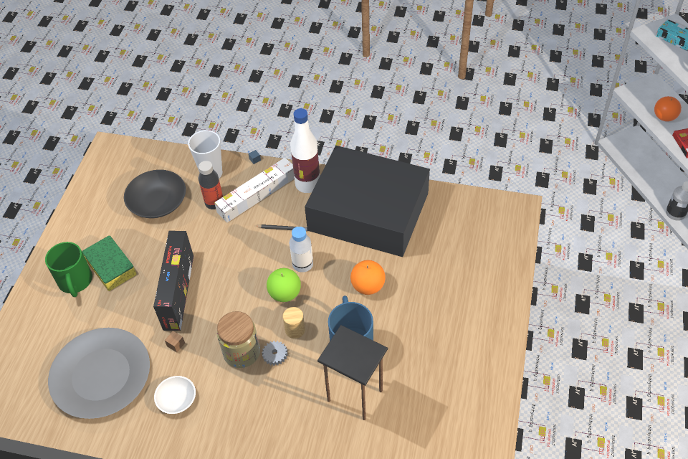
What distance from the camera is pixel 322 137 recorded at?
299.9 centimetres

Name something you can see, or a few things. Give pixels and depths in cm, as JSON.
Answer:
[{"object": "sponge", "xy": [109, 262], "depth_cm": 182.9}, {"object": "box", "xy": [173, 281], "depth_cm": 172.3}]

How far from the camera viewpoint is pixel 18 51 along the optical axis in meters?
3.34

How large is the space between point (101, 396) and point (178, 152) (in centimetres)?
65.7

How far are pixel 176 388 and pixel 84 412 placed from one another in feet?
0.59

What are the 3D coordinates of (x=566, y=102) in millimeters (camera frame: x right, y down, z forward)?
(806, -461, 3062)

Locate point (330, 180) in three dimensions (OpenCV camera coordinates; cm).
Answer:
(-2.9, -10.9, 187.9)

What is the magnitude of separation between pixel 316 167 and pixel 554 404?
999mm

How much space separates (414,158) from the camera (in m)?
2.92

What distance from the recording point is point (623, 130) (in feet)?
9.66

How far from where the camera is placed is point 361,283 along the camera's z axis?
69.03 inches

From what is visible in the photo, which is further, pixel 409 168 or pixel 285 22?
pixel 285 22

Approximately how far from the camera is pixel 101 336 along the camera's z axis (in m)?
1.75

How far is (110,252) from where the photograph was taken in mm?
1846

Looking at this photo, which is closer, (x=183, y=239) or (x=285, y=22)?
(x=183, y=239)

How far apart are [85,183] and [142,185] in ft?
0.47

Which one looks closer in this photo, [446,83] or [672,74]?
[672,74]

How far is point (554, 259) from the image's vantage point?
264.7 cm
